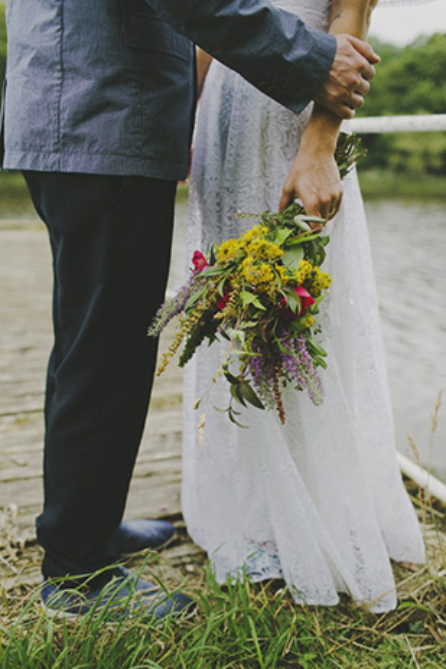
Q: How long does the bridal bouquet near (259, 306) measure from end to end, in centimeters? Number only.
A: 49
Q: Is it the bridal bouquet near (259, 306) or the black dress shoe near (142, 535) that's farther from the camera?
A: black dress shoe
